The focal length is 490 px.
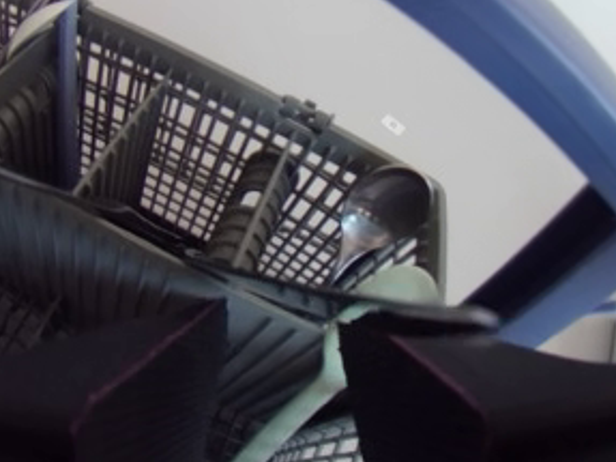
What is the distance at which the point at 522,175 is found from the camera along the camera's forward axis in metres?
0.424

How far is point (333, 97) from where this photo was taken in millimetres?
369

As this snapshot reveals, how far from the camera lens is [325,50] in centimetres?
39.8

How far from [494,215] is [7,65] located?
0.350 metres

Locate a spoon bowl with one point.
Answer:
(378, 207)

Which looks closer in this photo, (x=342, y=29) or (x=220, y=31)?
(x=220, y=31)

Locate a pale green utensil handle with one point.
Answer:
(383, 286)

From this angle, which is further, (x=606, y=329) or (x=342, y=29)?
(x=342, y=29)

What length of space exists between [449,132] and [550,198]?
123 millimetres

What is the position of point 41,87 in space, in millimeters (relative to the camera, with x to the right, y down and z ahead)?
(-106, -56, 168)

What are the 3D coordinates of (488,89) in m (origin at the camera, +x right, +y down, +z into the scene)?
(0.195, -0.148, 0.483)

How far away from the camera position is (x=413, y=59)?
1.477 feet

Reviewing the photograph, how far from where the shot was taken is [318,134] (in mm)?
173

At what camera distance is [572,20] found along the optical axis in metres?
0.478

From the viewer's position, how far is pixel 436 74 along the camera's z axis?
0.454 metres

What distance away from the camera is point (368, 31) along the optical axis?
445 millimetres

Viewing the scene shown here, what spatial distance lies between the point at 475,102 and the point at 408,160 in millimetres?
146

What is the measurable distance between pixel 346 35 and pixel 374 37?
35 millimetres
